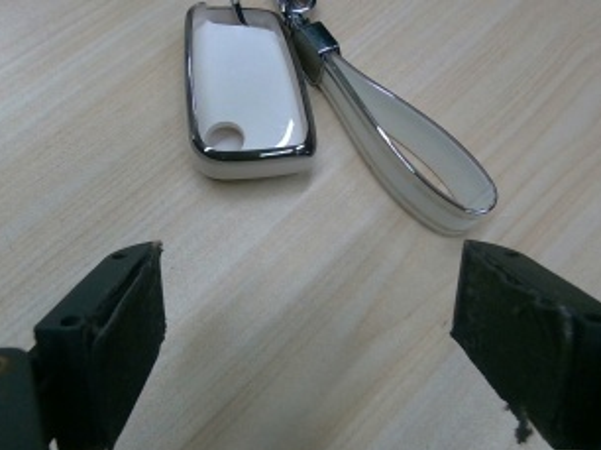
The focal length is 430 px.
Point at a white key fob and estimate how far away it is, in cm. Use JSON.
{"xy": [250, 111], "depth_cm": 13.8}
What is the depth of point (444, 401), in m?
0.122
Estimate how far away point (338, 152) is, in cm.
15.0
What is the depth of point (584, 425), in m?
0.064
